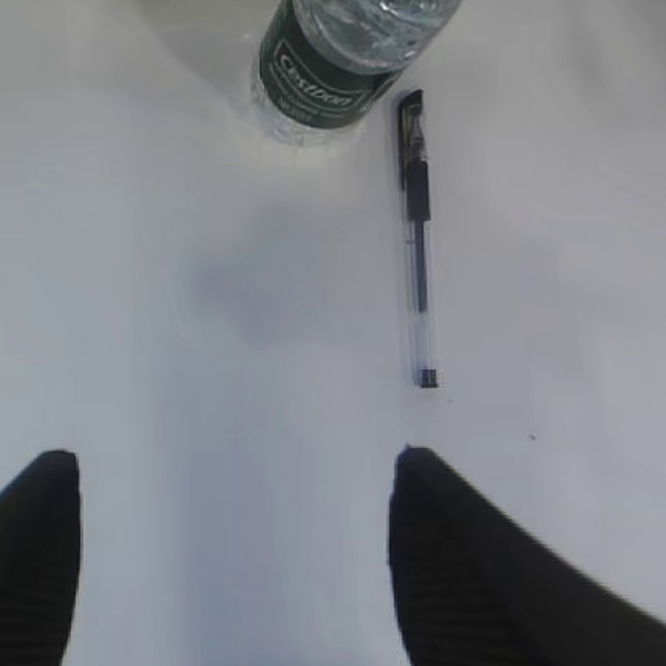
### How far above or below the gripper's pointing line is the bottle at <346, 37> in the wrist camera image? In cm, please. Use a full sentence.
In the tool frame, the up-or-down offset from the tool line to the bottle at <346, 37> is 6.3cm up.

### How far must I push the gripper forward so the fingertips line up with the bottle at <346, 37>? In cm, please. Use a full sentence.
Depth-wise, along the approach, the bottle at <346, 37> lies in front of the fingers by 20.3cm.

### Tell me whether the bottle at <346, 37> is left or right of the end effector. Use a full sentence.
For alignment with the bottle at <346, 37>, the direction of travel is right.

